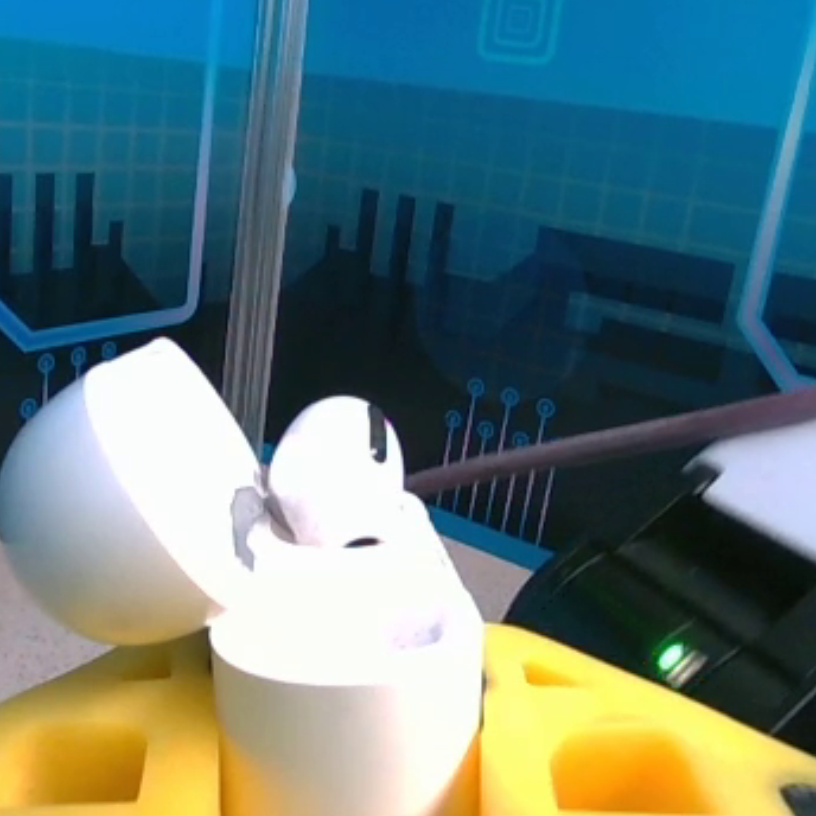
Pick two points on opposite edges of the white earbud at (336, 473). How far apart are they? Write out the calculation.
True span ≈ 1.3 cm
Endpoints: (276, 453), (398, 494)
Span in pixels = √((398 - 276)² + (494 - 453)²) = 129 px
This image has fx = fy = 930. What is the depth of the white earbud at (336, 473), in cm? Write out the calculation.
Distance = focal length · true span / span in pixels = 930 · 1.3 / 129 = 9.4 cm
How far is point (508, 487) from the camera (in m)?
0.90
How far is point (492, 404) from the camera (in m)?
0.90
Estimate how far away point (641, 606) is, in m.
0.20
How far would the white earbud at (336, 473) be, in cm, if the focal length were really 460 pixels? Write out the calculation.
Distance = focal length · true span / span in pixels = 460 · 1.3 / 129 = 4.6 cm
